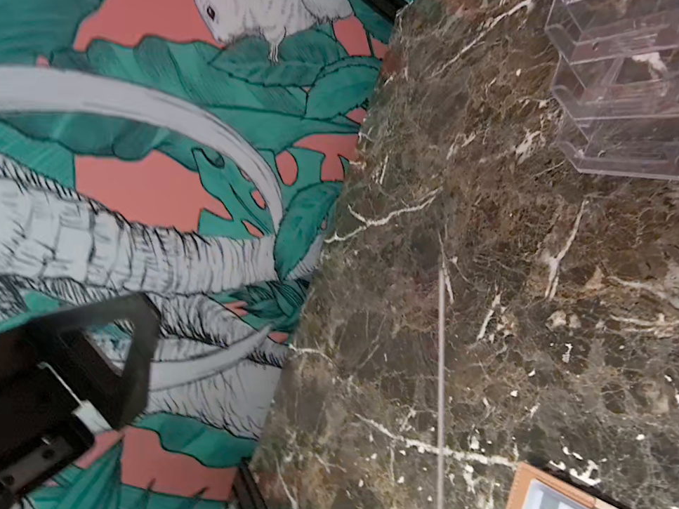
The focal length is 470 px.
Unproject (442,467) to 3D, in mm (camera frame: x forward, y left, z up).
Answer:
(350, -82, -159)

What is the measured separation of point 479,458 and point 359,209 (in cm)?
41.2

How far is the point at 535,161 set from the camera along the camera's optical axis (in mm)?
384

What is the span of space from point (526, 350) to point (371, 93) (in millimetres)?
597

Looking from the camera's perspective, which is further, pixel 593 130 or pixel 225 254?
pixel 225 254

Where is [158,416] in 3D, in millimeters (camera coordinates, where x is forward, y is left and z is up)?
(740, 261, -230)

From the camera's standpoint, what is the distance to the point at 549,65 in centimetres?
41.0

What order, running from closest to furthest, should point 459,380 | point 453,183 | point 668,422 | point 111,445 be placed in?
point 668,422
point 459,380
point 453,183
point 111,445

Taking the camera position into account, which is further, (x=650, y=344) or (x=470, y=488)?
(x=470, y=488)

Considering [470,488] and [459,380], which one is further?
[459,380]

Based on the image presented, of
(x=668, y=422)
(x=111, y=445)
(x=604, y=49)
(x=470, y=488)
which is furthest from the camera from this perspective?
(x=111, y=445)

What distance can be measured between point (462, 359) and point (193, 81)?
1.771 feet

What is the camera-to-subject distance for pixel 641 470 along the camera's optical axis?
218 millimetres

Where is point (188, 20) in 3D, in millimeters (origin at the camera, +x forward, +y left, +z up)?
(726, 185, 278)

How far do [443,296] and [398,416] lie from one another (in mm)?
116

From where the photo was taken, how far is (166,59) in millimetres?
717

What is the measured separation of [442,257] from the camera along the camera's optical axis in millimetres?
461

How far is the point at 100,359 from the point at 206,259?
0.497 meters

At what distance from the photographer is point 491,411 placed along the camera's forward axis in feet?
1.086

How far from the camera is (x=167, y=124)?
0.722m

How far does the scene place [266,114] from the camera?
2.522 ft

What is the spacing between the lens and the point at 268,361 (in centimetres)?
79.5

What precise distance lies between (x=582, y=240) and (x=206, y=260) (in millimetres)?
567
